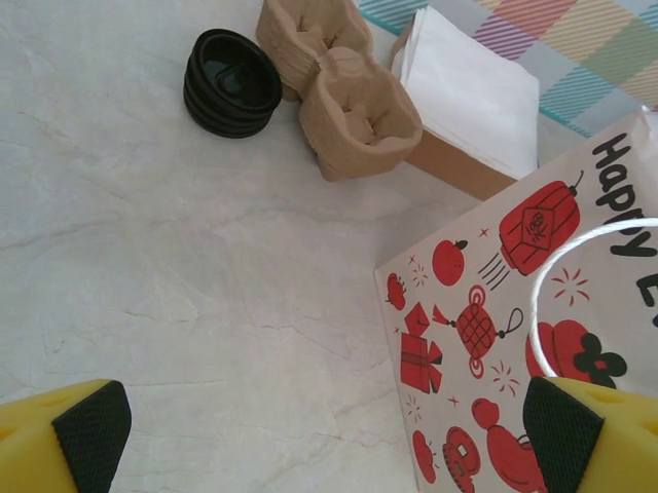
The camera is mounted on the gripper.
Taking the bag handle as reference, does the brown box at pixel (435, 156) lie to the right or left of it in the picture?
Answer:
Left.
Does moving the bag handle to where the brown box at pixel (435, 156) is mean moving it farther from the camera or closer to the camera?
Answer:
Farther.
